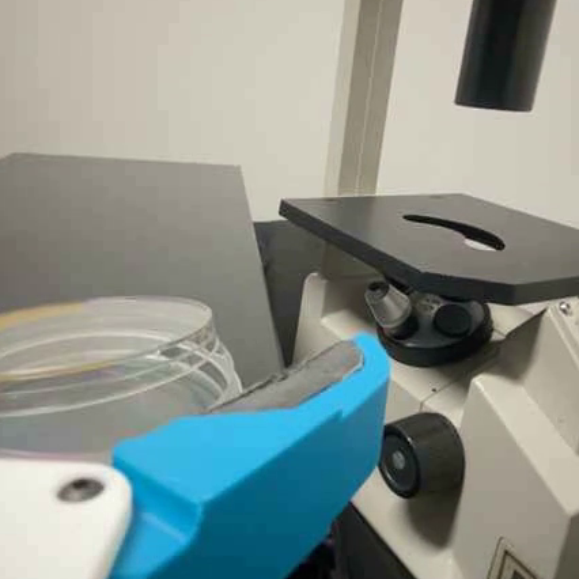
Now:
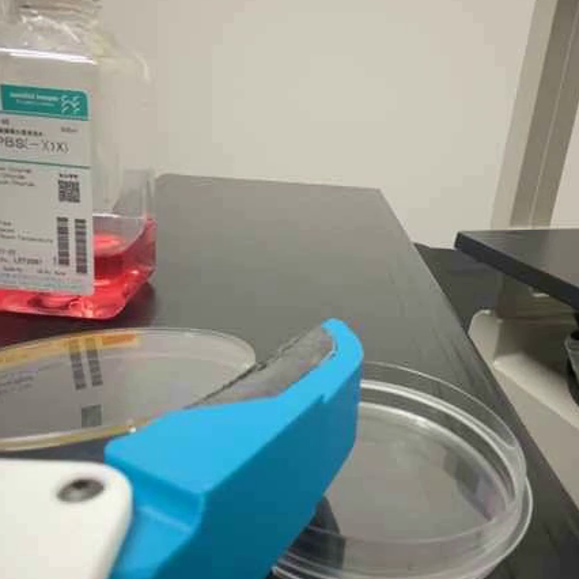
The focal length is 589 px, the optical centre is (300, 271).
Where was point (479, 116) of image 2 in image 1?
hidden
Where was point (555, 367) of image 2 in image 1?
[372, 321]
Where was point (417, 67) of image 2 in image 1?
[287, 49]
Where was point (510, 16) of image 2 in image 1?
hidden
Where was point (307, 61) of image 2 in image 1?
[177, 41]
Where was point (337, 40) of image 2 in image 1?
[206, 20]
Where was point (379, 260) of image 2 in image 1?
[210, 229]
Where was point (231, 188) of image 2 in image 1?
[83, 166]
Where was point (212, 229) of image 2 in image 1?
[46, 204]
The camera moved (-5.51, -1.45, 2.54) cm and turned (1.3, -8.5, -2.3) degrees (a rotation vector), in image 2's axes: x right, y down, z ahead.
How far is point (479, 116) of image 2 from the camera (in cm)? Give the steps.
In image 1: hidden, so can't triangulate
Estimated depth ≈ 108.0 cm
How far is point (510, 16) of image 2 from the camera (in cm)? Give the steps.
In image 1: hidden, so can't triangulate
Estimated depth ≈ 103.2 cm
